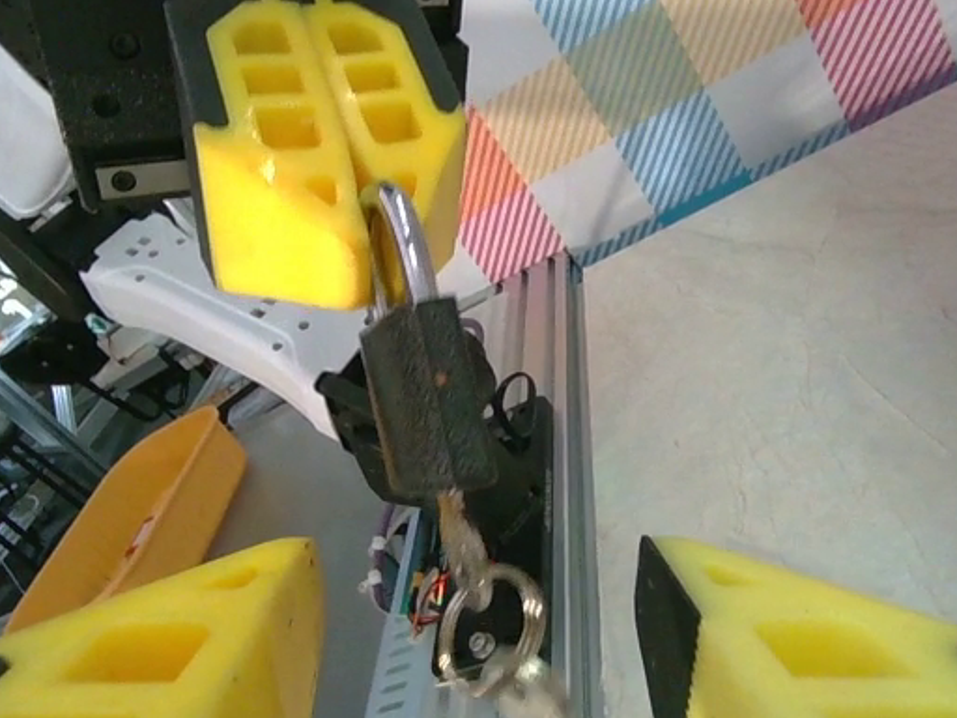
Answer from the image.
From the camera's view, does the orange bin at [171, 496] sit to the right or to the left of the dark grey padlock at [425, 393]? left
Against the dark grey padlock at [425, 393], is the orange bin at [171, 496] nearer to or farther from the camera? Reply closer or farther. farther
